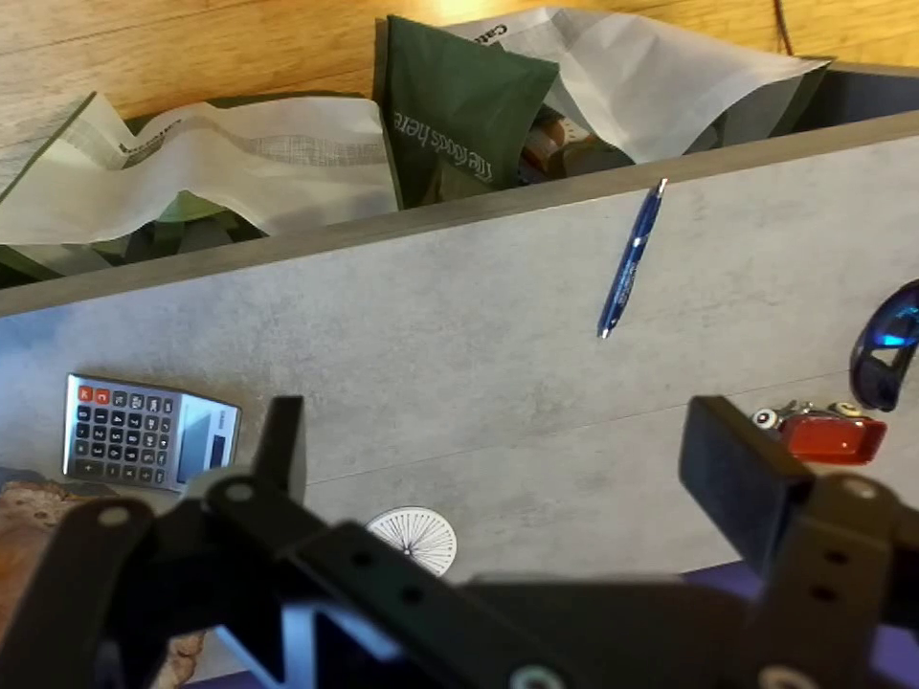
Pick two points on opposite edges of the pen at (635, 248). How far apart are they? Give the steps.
True size ≈ 14.4 cm
Edge pixels: (603, 338), (661, 179)
Size in the image = √((661 − 603)² + (338 − 179)²) = 169 px
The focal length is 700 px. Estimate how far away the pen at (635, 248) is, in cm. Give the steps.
Distance from the camera = focal length × true size / size in the image = 700 × 14.4 / 169 = 59.6 cm
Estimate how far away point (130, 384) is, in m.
0.599
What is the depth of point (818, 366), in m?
0.681
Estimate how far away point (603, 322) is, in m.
0.635
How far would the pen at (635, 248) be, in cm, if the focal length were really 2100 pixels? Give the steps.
Distance from the camera = focal length × true size / size in the image = 2100 × 14.4 / 169 = 178.9 cm
